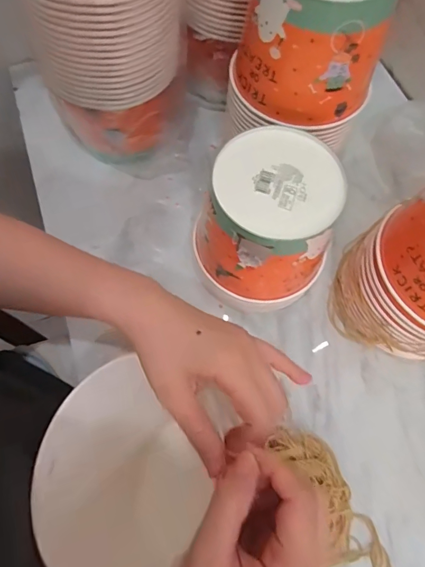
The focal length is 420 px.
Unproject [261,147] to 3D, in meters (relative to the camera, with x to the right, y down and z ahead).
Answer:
(0.049, -0.143, 0.407)

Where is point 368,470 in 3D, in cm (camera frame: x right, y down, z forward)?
(17.2, 19.7, 48.7)

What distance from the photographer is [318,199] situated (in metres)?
0.390

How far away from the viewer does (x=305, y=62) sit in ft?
1.213

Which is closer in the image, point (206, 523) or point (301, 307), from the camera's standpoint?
point (206, 523)

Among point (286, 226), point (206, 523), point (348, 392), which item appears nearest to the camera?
point (206, 523)

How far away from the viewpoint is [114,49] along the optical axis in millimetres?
573

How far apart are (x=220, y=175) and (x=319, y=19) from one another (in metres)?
0.157

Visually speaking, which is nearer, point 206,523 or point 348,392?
point 206,523

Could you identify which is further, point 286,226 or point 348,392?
point 348,392

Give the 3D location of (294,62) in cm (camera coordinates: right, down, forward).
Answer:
(7.8, -21.4, 37.4)

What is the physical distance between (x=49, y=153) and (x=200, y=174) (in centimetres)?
22.5

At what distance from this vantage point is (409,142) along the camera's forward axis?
1.806 feet

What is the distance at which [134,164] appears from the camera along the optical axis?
0.570 meters

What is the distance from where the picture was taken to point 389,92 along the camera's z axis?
0.688 meters

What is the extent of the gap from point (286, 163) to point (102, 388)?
0.281 metres

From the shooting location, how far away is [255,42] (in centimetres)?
38.4

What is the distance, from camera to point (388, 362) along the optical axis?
1.697 ft

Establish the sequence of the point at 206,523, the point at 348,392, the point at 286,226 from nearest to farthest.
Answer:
1. the point at 206,523
2. the point at 286,226
3. the point at 348,392

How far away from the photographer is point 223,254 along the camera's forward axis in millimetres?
434

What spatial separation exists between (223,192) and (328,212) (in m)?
0.099

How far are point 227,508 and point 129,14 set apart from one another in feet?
1.925

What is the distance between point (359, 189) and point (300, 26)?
0.319 metres
